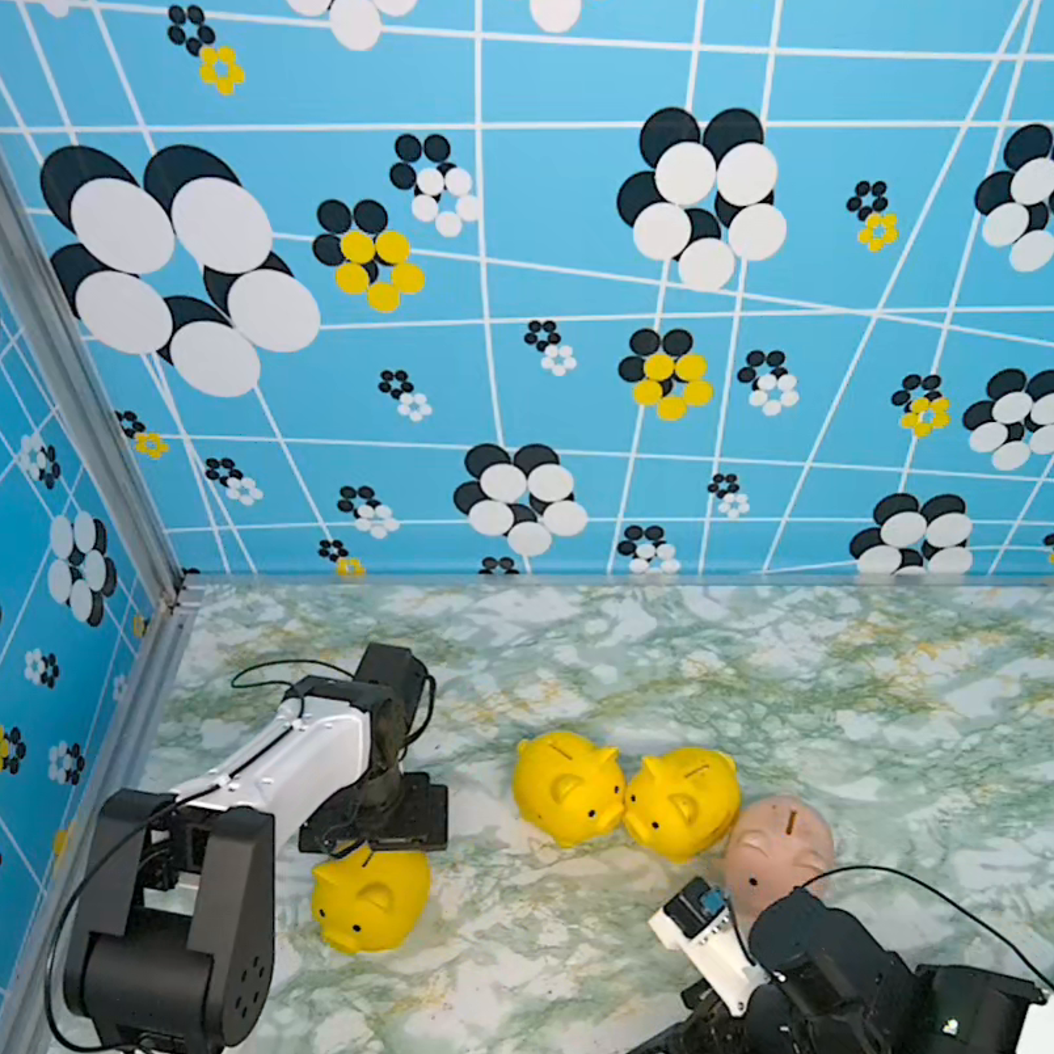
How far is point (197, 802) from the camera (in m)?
0.532
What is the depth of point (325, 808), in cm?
87.0
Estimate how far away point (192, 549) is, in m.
1.239
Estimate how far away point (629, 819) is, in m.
0.948
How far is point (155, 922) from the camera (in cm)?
52.5
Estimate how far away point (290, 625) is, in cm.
119.5
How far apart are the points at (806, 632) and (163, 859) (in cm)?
83.4
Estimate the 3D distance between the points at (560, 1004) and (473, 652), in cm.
43.7
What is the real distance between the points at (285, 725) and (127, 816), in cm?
14.5
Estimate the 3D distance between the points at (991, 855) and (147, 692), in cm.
96.3
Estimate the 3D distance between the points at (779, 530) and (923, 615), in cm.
20.6
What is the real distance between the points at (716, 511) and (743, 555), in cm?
7.8
